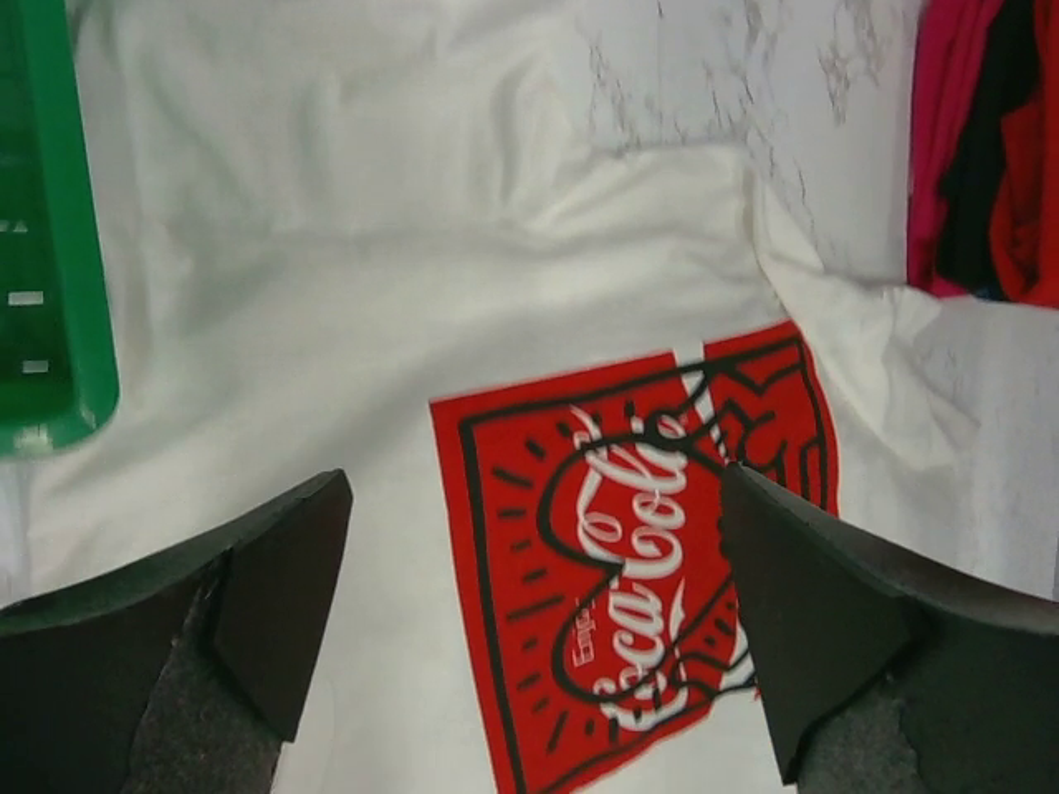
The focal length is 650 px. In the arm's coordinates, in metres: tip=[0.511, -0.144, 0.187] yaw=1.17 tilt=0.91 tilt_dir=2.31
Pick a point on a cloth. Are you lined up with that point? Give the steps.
Cloth: at (381, 273)
Where the gripper would land if lowered vertically: (358, 415)
Gap right in the image ≈ 0.012 m
Gap up in the image ≈ 0.065 m
Image right, in the arm's axes = (cos(yaw), sin(yaw)) = (cos(1.17), sin(1.17)) = (0.390, 0.921)
Image up, in the arm's axes = (-sin(yaw), cos(yaw)) = (-0.921, 0.390)
Move = gap right × image right + gap up × image up = 0.012 × (0.390, 0.921) + 0.065 × (-0.921, 0.390) = (-0.055, 0.036) m
New position = tip + move = (0.511, -0.144) + (-0.055, 0.036) = (0.456, -0.108) m
Length of the move = √((-0.055)² + 0.036²) = 0.066 m
Lined up (within 0.02 m)? 0.066 ≥ 0.02, so no
